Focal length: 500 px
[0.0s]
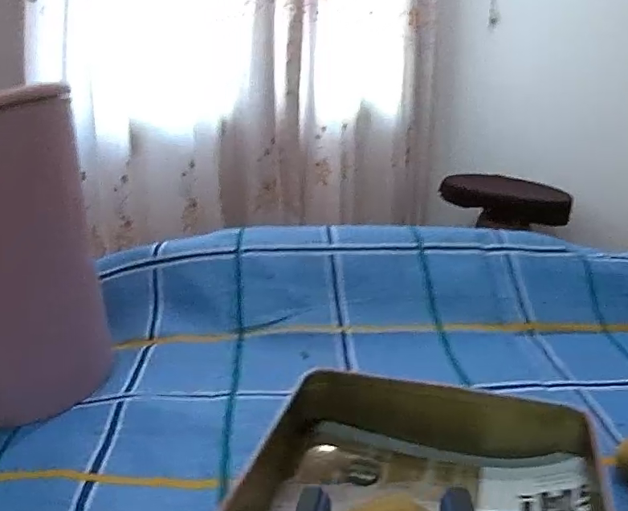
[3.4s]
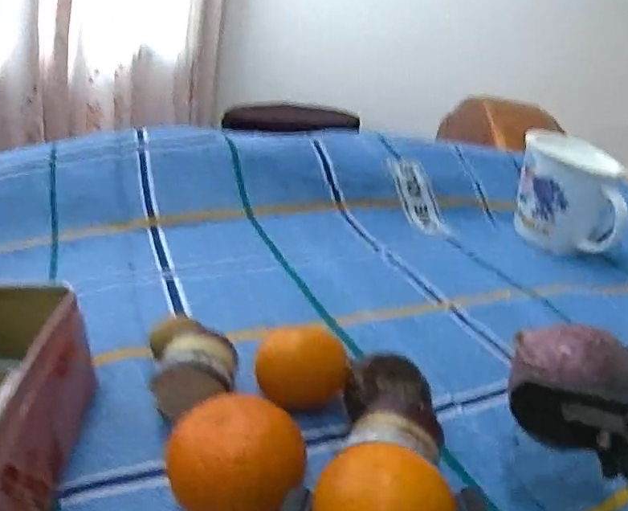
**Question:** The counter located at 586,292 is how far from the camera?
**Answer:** It's about 34.1 centimeters away.

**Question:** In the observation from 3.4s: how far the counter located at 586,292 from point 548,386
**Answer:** 25.0 centimeters or so.

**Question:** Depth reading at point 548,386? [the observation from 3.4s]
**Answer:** 13.3 centimeters from the camera.

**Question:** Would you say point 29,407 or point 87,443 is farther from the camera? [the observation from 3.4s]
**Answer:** Point 87,443, I'd say.

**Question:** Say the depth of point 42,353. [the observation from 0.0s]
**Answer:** 28.7 centimeters.

